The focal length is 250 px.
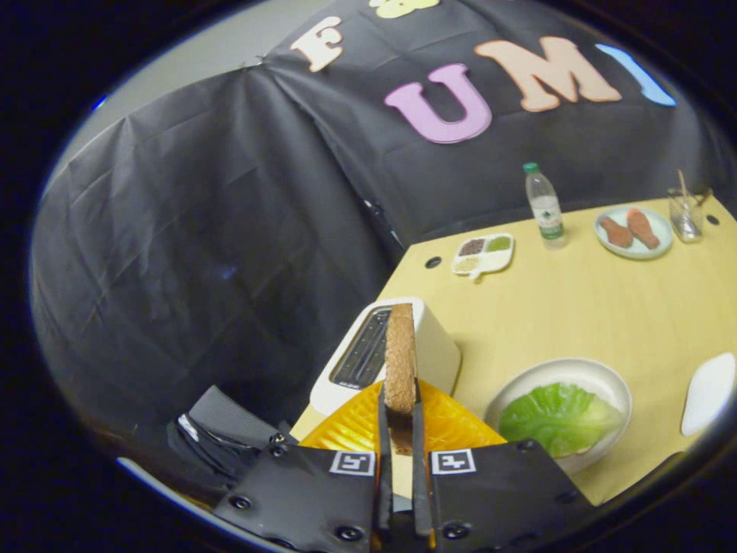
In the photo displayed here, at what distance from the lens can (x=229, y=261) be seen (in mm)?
707

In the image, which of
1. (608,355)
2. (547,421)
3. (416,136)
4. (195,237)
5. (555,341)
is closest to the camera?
(547,421)

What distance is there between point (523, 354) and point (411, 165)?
0.768 meters

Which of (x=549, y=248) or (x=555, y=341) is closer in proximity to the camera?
(x=555, y=341)

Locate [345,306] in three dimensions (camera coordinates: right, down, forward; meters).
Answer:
(-0.087, 0.127, 0.944)

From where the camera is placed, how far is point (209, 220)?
0.659 metres

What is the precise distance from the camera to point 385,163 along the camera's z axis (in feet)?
2.763

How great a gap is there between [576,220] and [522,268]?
270 mm

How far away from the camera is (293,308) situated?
83.6cm

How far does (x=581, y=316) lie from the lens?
1.014ft

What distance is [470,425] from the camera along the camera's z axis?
83 millimetres

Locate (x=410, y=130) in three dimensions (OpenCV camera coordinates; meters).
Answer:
(0.120, -0.575, 0.714)

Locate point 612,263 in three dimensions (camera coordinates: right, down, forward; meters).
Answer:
(0.490, -0.039, 0.331)

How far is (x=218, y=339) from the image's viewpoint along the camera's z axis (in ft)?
2.217

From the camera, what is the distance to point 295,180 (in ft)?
2.667

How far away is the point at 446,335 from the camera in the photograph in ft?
1.196

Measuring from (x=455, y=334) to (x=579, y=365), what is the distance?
0.838ft

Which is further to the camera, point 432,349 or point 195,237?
point 195,237

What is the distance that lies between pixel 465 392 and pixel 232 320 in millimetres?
697

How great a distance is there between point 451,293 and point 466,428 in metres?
0.526

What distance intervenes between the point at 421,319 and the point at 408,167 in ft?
2.356

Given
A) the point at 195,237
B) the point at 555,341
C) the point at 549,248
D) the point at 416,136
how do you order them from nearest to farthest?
the point at 555,341
the point at 549,248
the point at 195,237
the point at 416,136

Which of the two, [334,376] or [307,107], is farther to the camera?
[307,107]
